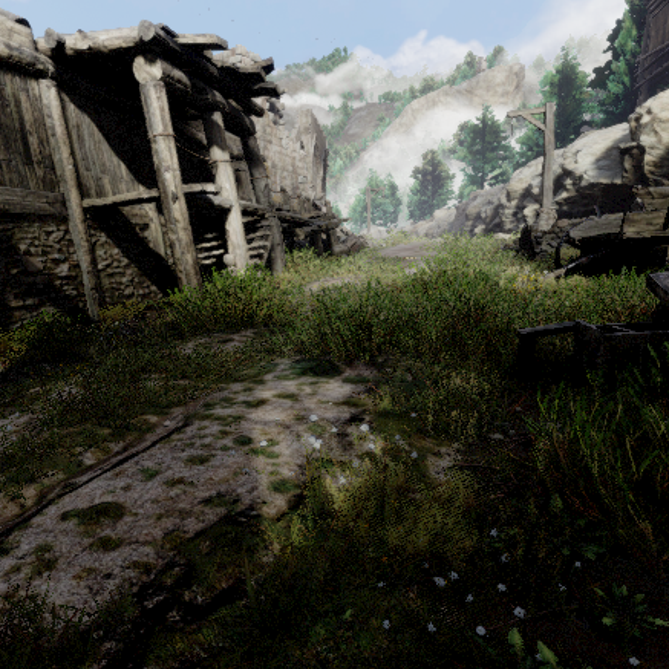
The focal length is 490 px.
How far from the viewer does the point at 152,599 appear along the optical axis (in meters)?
1.71

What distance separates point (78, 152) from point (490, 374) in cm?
904

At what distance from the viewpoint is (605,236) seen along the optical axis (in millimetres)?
8428

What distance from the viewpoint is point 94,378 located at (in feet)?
15.0

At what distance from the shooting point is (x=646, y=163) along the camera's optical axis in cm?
1973

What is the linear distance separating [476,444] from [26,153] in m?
8.79

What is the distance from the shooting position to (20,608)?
1.57 m

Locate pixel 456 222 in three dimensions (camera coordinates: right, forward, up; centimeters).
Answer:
(1081, 4668, 1002)

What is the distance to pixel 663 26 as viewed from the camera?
1035 inches

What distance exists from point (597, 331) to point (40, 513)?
3665mm

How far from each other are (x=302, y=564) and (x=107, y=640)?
76 centimetres

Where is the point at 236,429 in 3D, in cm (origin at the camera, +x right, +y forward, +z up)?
(-68, 328, -66)

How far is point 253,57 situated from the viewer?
25.1 metres

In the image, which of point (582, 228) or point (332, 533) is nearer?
point (332, 533)

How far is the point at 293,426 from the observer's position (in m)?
3.25

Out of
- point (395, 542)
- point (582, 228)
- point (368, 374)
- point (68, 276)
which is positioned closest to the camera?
point (395, 542)

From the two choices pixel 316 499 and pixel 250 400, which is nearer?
pixel 316 499

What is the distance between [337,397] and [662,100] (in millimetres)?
21512

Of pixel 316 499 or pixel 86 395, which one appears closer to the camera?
pixel 316 499

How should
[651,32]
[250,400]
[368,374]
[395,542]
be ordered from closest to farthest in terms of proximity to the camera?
[395,542], [250,400], [368,374], [651,32]

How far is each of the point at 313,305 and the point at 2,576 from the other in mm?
6281

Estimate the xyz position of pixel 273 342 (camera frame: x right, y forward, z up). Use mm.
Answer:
(-704, 5398, -97)

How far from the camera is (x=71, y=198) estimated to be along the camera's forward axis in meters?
8.83
